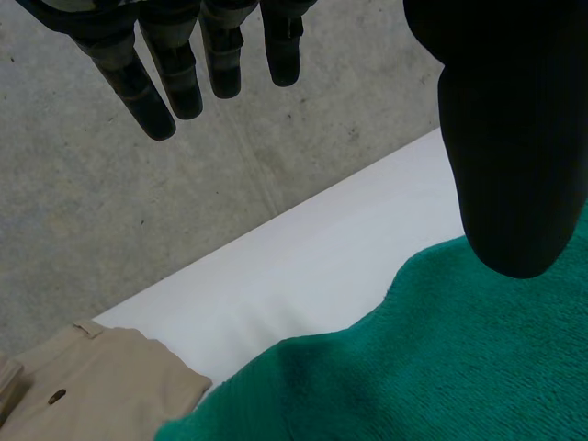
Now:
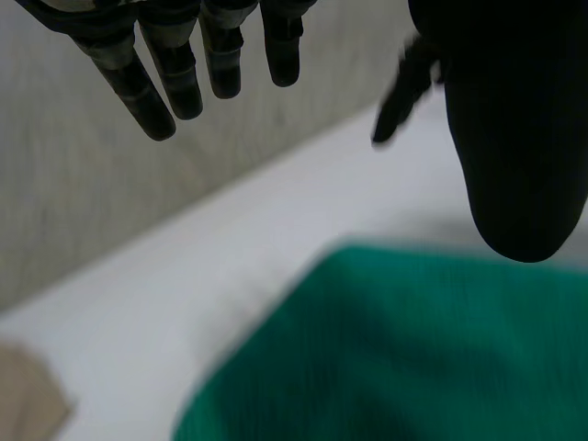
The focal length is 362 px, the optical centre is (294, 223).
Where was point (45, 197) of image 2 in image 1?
[143, 198]
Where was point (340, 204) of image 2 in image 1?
[433, 202]
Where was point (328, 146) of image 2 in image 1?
[401, 156]
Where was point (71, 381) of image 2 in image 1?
[191, 356]
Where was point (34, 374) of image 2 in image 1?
[155, 349]
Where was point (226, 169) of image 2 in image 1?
[302, 178]
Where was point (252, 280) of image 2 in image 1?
[357, 269]
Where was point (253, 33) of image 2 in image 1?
[331, 50]
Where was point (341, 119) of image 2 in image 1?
[410, 132]
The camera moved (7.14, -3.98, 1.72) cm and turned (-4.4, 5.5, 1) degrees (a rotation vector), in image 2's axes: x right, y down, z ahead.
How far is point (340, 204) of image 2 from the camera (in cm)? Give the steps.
Match in image 1: (433, 202)
Lens distortion: small
Corrected for the turn = (433, 202) rotated by (4.4, -5.5, -1) degrees = (395, 173)
Shift in x = 395 - 340 = 55 px
Pixels from centre = 395 - 294 = 101 px
Depth = (focal length · move right - pixels from centre · move ahead) / shift = (362 · 7.14 - 101 · 1.72) / 55 = (2584.68 - 173.72) / 55 = 2410.96 / 55 = 43.8 cm
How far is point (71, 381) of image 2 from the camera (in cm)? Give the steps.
Match in image 1: (191, 356)
Lens distortion: small
Corrected for the turn = (191, 356) rotated by (4.4, -5.5, -1) degrees = (158, 331)
Shift in x = 158 - 71 = 87 px
Pixels from centre = 158 - 294 = -136 px
Depth = (focal length · move right - pixels from centre · move ahead) / shift = (362 · 7.14 - (-136) · 1.72) / 87 = (2584.68 - (-233.92)) / 87 = 2818.6 / 87 = 32.4 cm
